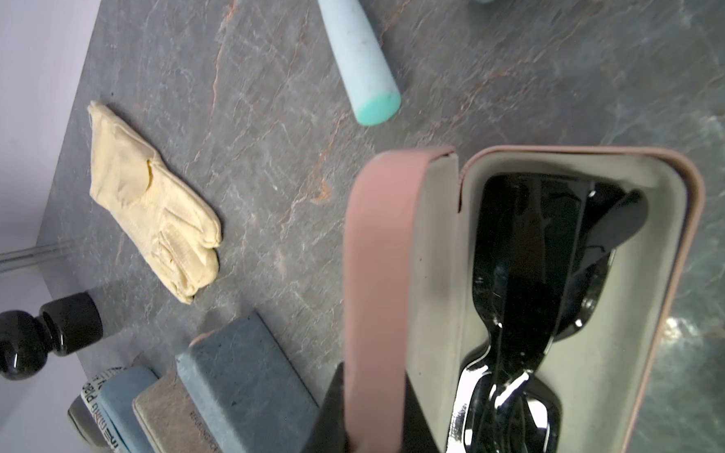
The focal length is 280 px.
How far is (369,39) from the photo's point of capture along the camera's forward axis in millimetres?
137

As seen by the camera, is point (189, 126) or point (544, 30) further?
point (189, 126)

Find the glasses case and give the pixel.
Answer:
(651, 324)

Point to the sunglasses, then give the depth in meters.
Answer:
(524,303), 0.119 meters

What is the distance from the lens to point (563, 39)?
120mm

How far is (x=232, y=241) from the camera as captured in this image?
26.0 centimetres

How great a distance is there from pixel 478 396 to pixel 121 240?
1.503 ft

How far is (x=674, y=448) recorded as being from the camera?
130 mm

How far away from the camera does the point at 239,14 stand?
0.205 m

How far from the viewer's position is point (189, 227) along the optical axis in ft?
0.890

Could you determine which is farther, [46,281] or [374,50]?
[46,281]

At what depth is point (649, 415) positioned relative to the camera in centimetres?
13.2

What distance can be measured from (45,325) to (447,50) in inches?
25.68

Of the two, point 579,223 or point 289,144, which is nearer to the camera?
point 579,223

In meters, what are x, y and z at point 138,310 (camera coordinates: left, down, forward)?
(0.318, 0.112, 0.396)

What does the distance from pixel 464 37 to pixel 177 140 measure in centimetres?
26.8

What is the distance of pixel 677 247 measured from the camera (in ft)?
0.343

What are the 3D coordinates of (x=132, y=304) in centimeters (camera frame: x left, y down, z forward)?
(33.2, 10.5, 40.2)

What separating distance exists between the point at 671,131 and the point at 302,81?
0.193 m
